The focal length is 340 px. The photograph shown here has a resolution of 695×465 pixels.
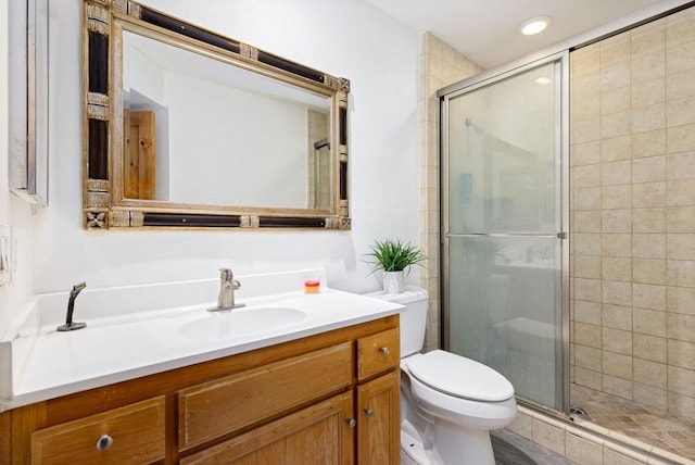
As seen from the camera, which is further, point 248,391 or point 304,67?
point 304,67

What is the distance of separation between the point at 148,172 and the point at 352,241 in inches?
37.4

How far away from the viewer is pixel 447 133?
2127mm

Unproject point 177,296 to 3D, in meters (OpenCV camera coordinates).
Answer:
(-0.60, 0.22, 1.19)

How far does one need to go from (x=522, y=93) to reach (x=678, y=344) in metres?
1.62

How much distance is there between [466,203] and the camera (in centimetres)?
203

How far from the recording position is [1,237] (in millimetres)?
603

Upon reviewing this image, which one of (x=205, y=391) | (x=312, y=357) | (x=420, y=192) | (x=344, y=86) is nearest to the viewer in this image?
(x=205, y=391)

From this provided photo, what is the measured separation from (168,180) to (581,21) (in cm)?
240

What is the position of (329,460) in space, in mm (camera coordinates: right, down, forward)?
(-54, 685, 1015)

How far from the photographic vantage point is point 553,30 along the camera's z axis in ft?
6.86

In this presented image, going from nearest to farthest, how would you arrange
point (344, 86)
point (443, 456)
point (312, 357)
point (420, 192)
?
point (312, 357) → point (443, 456) → point (344, 86) → point (420, 192)

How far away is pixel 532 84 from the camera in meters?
1.74

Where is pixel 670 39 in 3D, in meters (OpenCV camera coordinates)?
(1.81, -1.08, 1.89)

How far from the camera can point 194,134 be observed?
127 cm

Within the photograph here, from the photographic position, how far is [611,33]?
4.82 ft

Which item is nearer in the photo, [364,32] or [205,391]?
[205,391]

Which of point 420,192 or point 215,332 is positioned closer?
point 215,332

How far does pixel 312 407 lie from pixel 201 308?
54cm

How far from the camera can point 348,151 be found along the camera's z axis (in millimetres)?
1711

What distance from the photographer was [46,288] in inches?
39.3

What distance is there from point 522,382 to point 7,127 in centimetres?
220

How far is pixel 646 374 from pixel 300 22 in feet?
8.81
